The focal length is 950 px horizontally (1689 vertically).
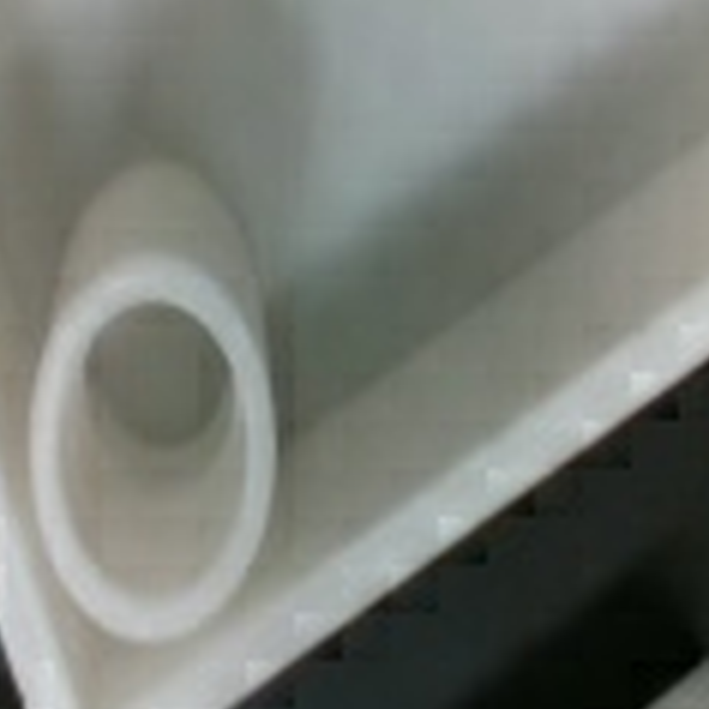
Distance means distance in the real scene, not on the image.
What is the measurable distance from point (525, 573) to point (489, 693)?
15 mm

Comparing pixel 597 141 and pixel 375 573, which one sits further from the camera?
pixel 597 141

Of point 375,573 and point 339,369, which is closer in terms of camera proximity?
point 375,573

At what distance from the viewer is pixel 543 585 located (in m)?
0.177

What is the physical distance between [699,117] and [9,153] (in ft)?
0.365

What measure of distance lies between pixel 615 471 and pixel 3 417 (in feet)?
0.346

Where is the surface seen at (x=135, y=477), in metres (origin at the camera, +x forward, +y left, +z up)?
(0.148, 0.034, -0.011)

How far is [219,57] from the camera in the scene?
14.6 centimetres

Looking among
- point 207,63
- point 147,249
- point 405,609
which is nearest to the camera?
point 147,249

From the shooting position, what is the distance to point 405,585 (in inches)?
6.78

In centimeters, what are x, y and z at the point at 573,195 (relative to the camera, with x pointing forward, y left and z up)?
(15.7, -3.7, 1.5)

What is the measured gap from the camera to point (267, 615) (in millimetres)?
135

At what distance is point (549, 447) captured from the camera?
0.136 metres

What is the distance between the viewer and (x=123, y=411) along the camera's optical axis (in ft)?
0.508

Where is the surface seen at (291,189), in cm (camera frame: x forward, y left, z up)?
(15.2, 1.0, 1.5)

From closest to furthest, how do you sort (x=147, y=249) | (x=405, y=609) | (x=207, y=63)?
1. (x=147, y=249)
2. (x=207, y=63)
3. (x=405, y=609)

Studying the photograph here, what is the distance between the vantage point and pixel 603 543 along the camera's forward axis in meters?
0.177

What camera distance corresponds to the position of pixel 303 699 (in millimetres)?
174

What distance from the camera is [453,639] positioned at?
176mm

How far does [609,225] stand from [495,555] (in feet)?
0.133

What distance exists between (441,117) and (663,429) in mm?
56
